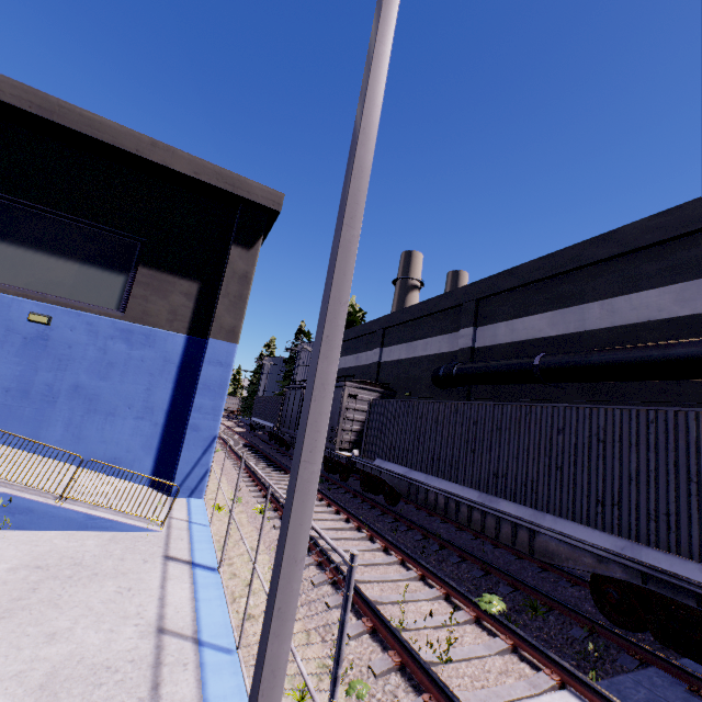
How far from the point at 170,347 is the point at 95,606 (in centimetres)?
790

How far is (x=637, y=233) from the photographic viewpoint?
11547 millimetres

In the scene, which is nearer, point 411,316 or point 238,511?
point 238,511

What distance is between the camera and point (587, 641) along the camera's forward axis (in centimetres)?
610

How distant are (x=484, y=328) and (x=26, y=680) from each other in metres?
17.2

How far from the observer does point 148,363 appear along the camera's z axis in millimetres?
11211

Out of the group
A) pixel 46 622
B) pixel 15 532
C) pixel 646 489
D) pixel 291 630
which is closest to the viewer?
pixel 291 630

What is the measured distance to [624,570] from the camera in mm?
6145

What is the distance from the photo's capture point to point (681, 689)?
5.07 metres

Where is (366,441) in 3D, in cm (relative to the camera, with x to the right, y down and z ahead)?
(69, 393, 1523)

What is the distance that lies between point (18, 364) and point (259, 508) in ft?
25.9

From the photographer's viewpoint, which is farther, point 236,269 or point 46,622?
point 236,269

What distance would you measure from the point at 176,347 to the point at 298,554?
10.7 metres

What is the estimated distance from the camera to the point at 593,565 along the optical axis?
657cm

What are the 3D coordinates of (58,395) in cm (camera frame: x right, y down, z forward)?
(-845, 128, 1014)

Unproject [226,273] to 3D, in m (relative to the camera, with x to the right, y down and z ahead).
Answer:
(-4.29, -2.66, 12.09)

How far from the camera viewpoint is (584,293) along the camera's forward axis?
13.0 meters

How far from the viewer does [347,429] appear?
17.3 meters

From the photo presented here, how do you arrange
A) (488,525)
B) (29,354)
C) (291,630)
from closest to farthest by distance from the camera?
(291,630) → (488,525) → (29,354)

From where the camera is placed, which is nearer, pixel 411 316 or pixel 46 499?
pixel 46 499

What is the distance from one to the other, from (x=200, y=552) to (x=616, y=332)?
1360 centimetres

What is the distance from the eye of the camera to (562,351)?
1323 centimetres

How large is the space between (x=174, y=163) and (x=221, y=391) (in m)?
7.45
